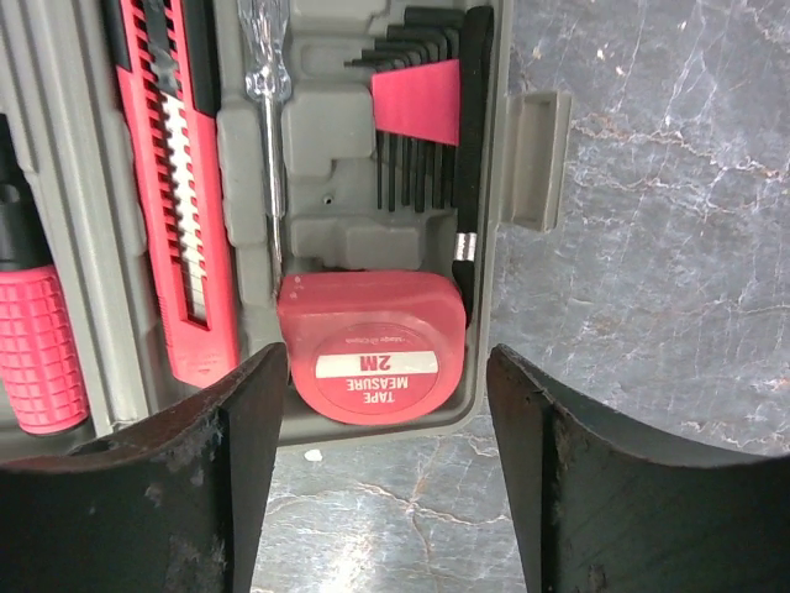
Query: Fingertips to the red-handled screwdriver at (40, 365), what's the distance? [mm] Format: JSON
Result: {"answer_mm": 108}
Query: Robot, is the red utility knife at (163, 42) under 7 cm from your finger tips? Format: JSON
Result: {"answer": false}
